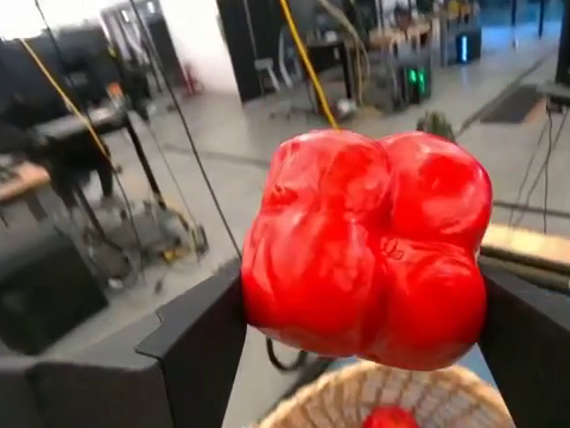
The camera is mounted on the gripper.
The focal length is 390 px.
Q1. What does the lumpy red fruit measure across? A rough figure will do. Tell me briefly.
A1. About 6 cm across.

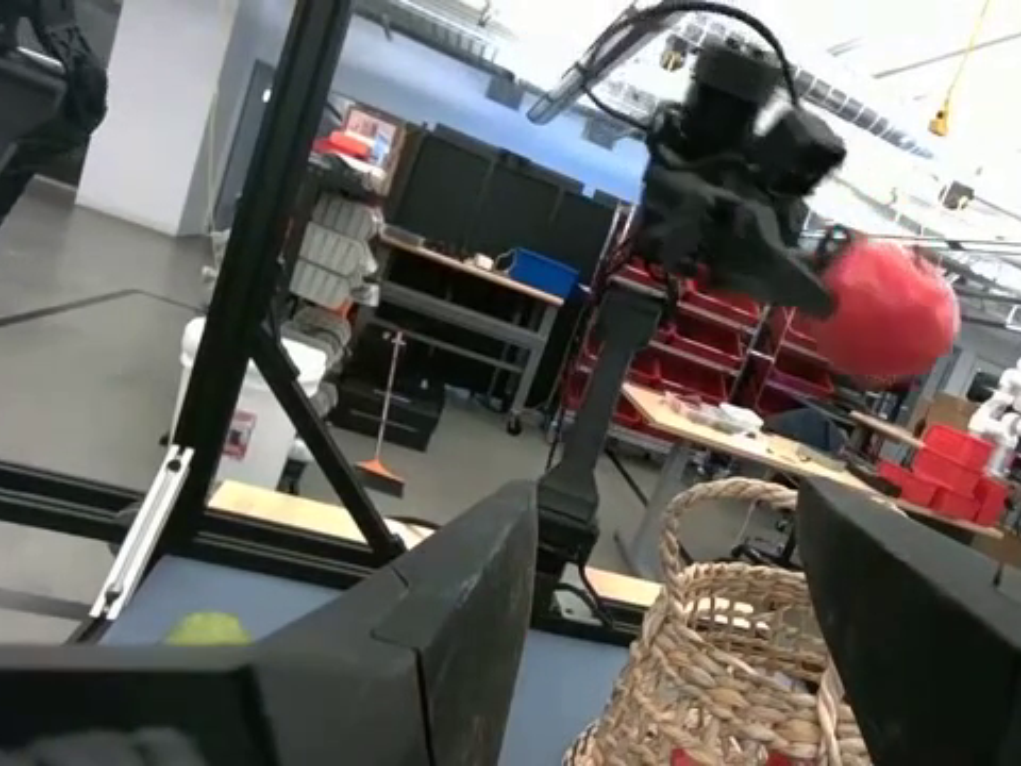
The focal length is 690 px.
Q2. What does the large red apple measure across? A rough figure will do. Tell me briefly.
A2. About 8 cm across.

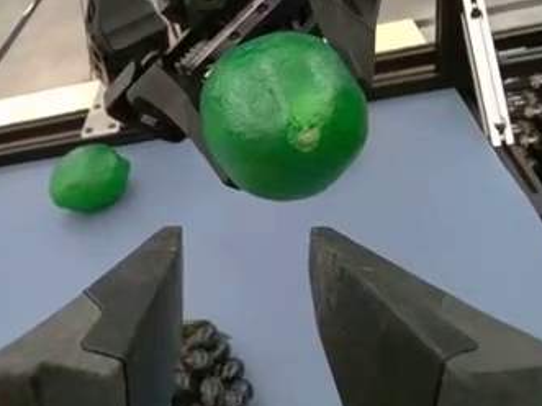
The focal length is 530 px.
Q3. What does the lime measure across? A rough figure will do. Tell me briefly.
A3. About 6 cm across.

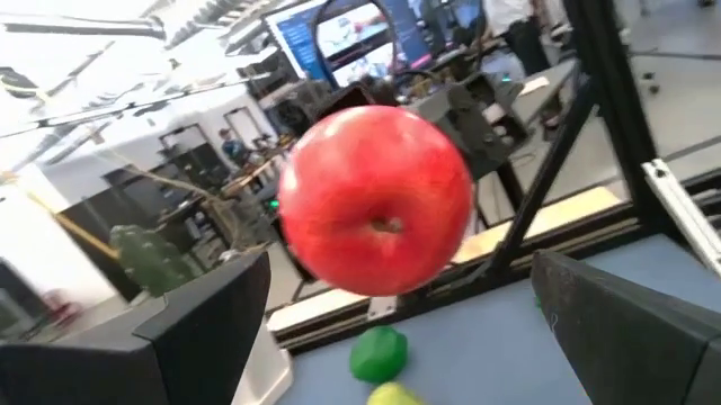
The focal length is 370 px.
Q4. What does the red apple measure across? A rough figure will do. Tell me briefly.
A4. About 7 cm across.

